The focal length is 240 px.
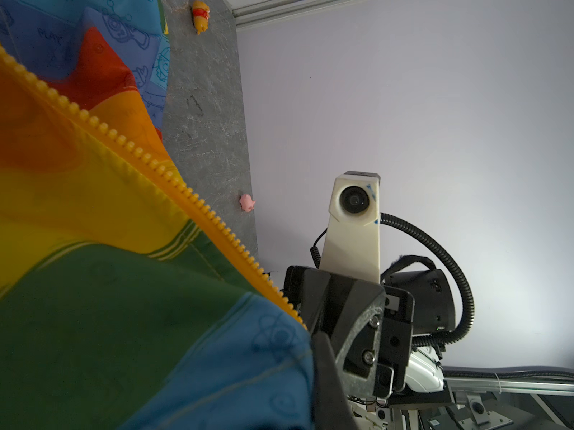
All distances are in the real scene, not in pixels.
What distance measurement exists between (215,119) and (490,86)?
2.281 feet

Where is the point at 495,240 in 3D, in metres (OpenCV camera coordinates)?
(0.571, 0.065, 0.623)

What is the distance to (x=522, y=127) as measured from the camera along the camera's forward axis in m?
0.581

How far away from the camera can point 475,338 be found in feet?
2.162

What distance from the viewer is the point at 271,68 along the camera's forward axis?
707 millimetres

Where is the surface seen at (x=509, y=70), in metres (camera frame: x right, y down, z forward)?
(0.569, -0.345, 0.574)

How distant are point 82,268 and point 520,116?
87.3 centimetres

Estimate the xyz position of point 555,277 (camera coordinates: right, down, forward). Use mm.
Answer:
(717, 157, 597)

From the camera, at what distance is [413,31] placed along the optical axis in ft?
2.022

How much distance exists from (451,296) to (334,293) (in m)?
0.114

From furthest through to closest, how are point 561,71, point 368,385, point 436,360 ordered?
point 561,71, point 436,360, point 368,385

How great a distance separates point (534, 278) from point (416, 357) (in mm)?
547

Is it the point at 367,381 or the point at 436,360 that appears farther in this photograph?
the point at 436,360

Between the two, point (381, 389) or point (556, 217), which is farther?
point (556, 217)

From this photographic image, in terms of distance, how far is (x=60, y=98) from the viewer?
109 mm

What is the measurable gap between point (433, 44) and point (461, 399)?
903 mm

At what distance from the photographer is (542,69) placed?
1.827ft

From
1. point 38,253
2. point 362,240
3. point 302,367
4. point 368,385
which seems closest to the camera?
point 302,367

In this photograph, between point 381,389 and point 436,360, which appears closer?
point 381,389

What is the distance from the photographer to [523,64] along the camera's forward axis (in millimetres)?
565

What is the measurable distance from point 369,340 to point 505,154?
0.734m

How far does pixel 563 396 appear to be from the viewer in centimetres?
61.4

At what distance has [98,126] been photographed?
0.112 meters
